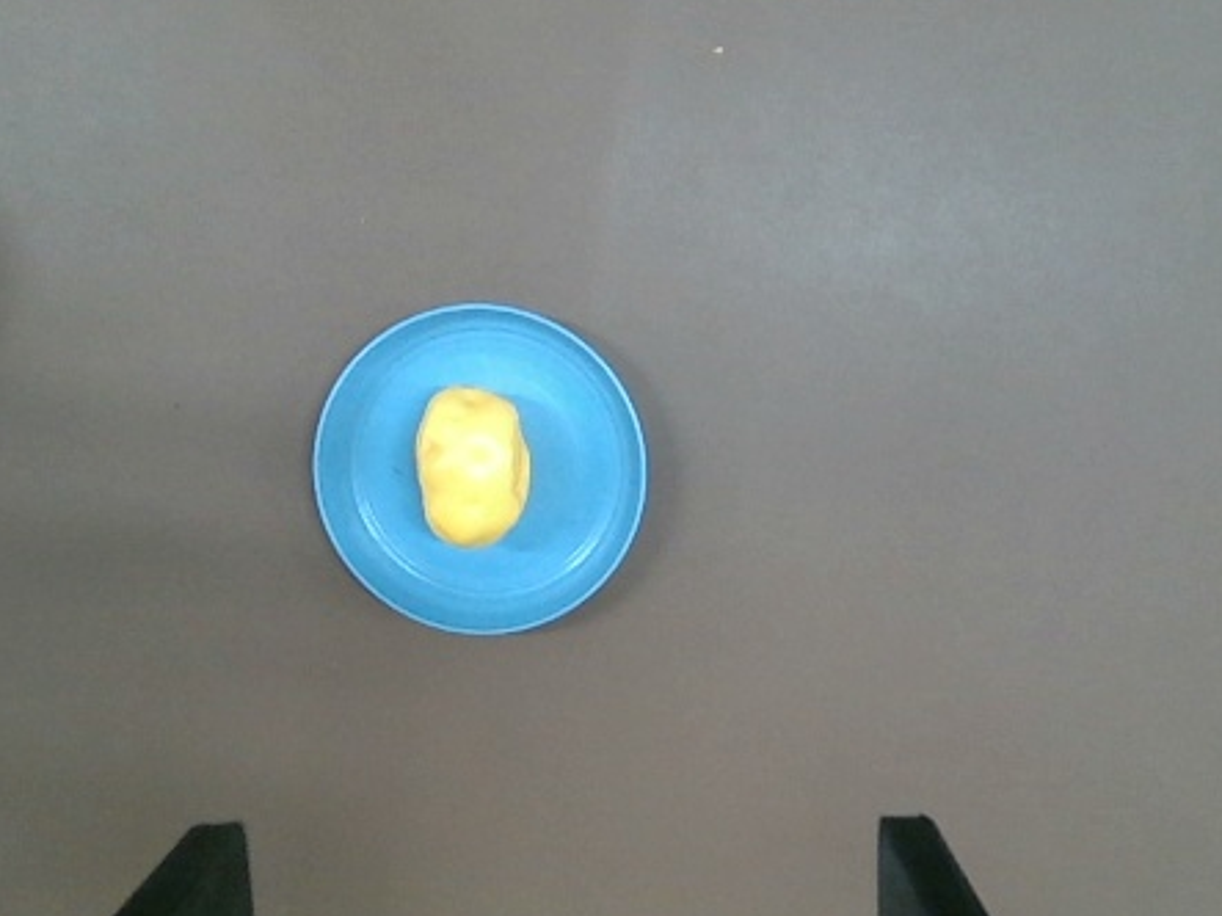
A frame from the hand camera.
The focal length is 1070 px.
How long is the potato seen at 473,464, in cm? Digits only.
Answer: 9.2
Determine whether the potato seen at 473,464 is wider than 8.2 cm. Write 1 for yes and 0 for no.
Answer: 0
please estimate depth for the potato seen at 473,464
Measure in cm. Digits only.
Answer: 60.5
